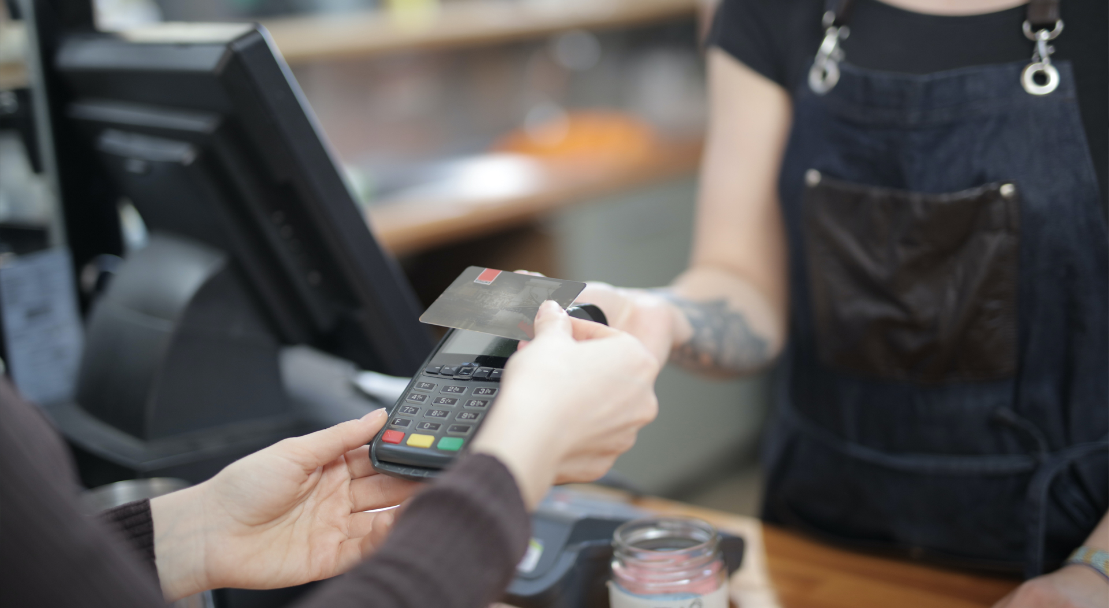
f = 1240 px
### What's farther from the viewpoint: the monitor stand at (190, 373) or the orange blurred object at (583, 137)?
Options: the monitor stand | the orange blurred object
the orange blurred object

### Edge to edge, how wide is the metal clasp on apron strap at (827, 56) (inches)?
0.7 in

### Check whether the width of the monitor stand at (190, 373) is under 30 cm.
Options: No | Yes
Yes

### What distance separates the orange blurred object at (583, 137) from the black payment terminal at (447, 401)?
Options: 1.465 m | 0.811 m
1.465 m

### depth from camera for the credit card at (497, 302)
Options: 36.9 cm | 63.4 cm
63.4 cm

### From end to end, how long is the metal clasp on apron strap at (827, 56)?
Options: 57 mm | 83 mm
57 mm

